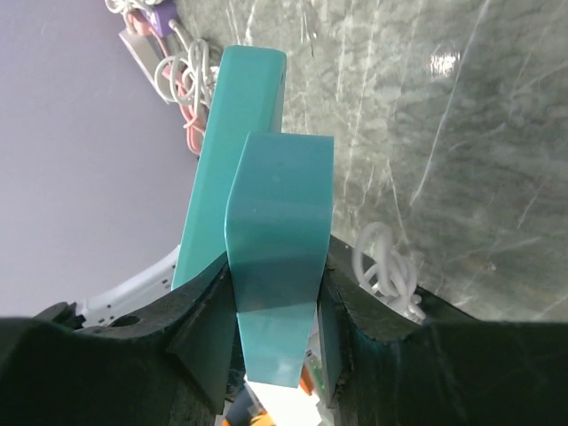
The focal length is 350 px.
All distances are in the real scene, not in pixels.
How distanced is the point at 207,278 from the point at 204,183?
0.07 m

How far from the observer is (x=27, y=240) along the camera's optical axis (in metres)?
0.72

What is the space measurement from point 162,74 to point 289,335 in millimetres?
508

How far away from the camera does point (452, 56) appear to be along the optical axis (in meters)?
0.22

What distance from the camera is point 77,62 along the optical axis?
673mm

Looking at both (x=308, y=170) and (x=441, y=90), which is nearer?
(x=308, y=170)

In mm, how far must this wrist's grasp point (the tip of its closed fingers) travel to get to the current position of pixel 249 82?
87

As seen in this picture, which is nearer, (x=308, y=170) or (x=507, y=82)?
(x=308, y=170)

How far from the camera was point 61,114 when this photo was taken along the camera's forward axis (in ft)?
2.25

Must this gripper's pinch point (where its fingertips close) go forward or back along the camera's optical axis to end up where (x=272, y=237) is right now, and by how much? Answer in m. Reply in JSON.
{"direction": "back", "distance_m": 0.044}

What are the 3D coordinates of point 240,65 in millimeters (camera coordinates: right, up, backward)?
(-26, 73, -175)

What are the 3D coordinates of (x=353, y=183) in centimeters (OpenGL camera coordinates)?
(6.8, 3.0, -37.6)

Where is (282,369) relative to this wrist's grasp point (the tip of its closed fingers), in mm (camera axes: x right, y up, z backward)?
(1, -60, -22)

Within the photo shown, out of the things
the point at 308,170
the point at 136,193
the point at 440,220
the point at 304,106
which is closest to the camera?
the point at 308,170

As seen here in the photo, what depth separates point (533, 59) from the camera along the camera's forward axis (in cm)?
18.1

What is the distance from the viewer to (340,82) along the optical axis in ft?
1.02

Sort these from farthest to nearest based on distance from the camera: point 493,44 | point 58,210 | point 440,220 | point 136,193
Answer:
point 136,193
point 58,210
point 440,220
point 493,44

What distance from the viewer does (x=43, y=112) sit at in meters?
0.67

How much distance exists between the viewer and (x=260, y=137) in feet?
0.41

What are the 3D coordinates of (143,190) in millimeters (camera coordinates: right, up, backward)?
(-349, 50, -823)

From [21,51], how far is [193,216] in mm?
705

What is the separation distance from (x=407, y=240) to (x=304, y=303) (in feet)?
0.81

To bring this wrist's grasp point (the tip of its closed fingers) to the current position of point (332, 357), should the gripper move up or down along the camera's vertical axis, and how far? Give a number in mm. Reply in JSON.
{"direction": "down", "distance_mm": 19}

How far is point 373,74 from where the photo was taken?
10.85 inches

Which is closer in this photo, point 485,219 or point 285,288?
point 285,288

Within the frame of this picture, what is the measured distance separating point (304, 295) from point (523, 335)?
0.10 meters

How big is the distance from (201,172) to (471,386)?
15.0 cm
